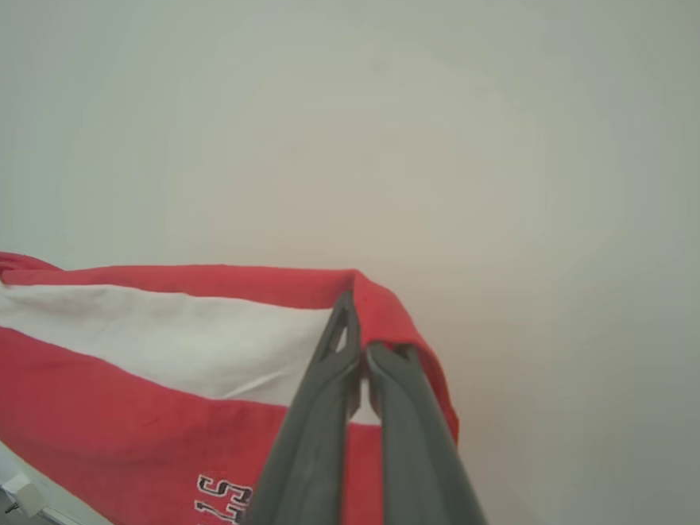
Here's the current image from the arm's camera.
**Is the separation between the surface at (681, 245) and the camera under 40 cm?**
Yes

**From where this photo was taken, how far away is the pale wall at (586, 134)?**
19.3 cm

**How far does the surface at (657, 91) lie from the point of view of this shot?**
17.5 cm

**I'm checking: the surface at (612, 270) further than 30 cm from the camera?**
No

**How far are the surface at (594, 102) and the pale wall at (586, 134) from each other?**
1.5 cm

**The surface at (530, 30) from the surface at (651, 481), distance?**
26.6 cm

